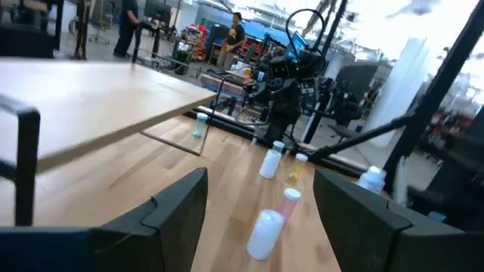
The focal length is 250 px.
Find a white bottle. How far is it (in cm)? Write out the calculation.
Pixel: (372, 178)
Edge pixels: (363, 174), (384, 184)
Apparent size = √((384 − 363)² + (184 − 174)²) = 23 px
Physical size ≈ 5.3 cm
Depth = focal length × physical size / apparent size = 250 × 5.3 / 23 = 57.6 cm
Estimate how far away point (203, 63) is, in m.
4.170
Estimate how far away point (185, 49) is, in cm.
415.6
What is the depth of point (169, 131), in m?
0.631
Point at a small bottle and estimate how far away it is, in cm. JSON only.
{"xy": [301, 158], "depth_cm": 58.0}
